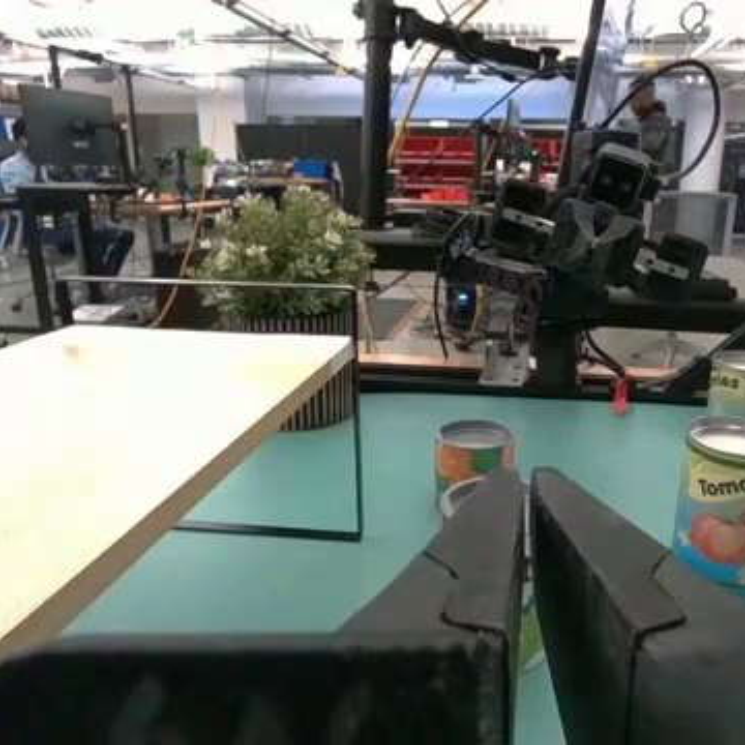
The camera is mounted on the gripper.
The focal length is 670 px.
In gripper-forward terms, how far away is the can at pixel (741, 452) from the tips in cm?
Answer: 26.2 centimeters
In the left-right direction, how far is the can at pixel (741, 452) from the fingers in cm?
Answer: Right 15.3 centimeters
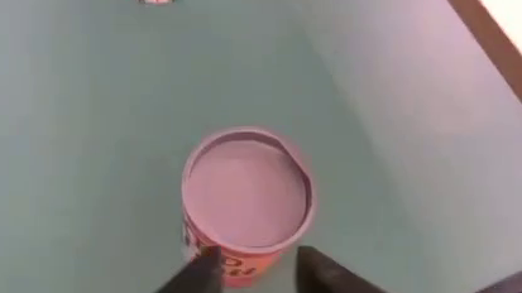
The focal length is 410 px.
In gripper-forward terms, how far away is the can at pixel (247, 181) from the tips in cm?
Answer: 9.3 centimeters
In the left-right direction, how far is the can at pixel (247, 181) from the fingers in cm?
Answer: Left 0.3 centimeters
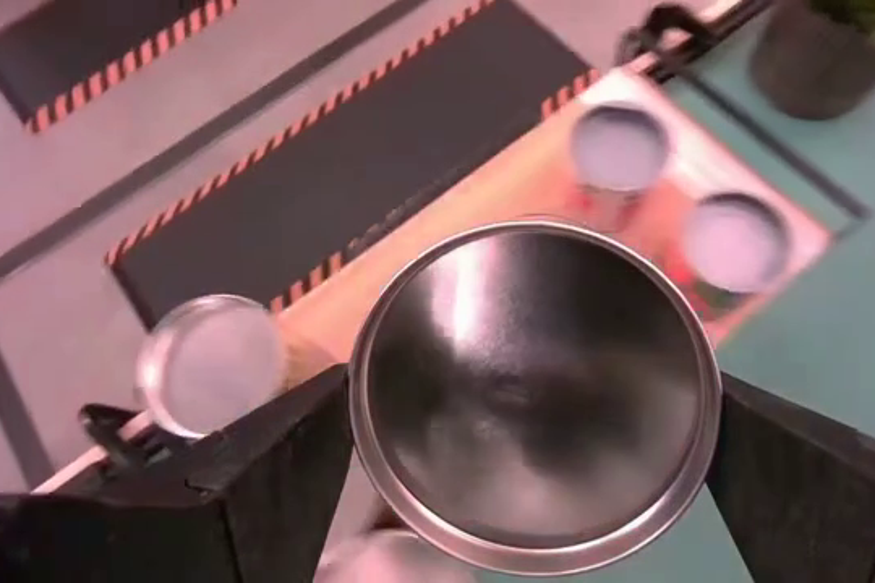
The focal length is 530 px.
In gripper-forward terms, how far away is the can at pixel (723, 261) from the tips in cm?
Answer: 18.4 centimeters
In the left-right direction, how far is the can at pixel (723, 261) from the fingers in cm?
Answer: Right 12.7 centimeters
